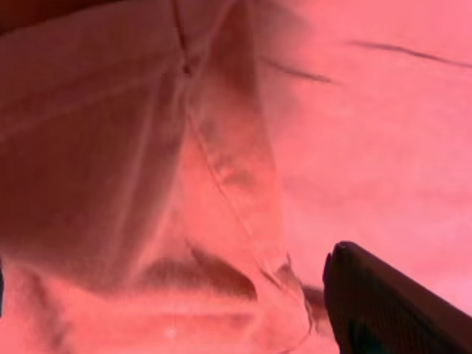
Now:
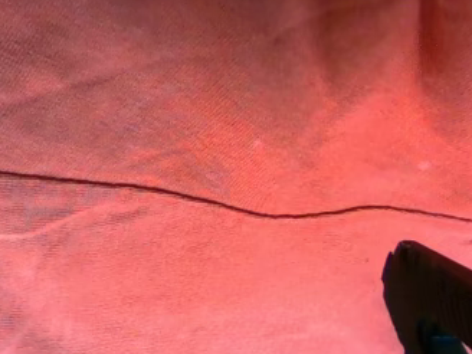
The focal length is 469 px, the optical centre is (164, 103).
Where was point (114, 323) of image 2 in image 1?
out of view
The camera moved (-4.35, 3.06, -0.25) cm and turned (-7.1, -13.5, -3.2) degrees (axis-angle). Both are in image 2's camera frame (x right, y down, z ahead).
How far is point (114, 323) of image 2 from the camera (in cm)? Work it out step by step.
Same point in image 1: out of view, so can't triangulate
Estimated depth ≈ 15.3 cm
